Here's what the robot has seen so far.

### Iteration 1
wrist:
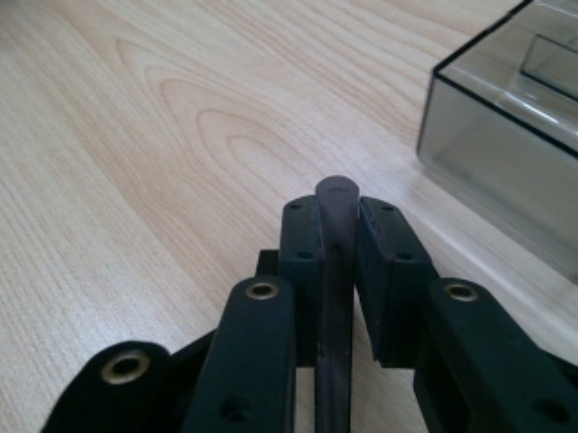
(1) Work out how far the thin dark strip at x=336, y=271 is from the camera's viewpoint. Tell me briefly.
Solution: 0.096 m, roughly.

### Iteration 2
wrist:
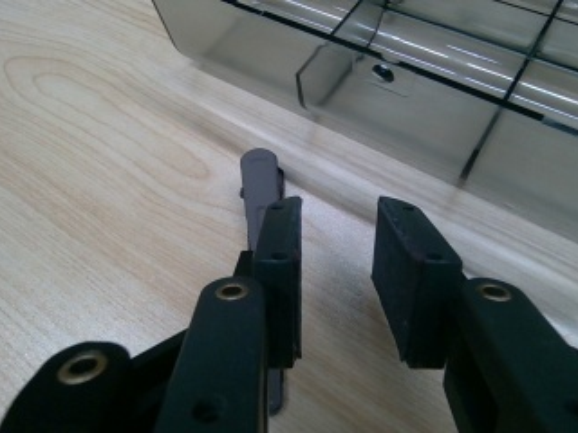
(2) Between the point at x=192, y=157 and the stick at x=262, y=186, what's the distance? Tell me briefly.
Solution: approx 0.042 m
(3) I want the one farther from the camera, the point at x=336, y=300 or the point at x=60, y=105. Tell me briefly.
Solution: The point at x=60, y=105, by depth.
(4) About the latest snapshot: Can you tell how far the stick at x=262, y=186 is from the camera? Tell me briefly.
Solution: 0.120 m.
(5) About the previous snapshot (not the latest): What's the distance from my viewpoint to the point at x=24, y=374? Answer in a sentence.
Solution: The depth is 0.119 m.
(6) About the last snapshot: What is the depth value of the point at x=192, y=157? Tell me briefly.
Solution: About 0.148 m from the camera.
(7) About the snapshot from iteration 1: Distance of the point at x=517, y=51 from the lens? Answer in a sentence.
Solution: I'd estimate 0.154 m.
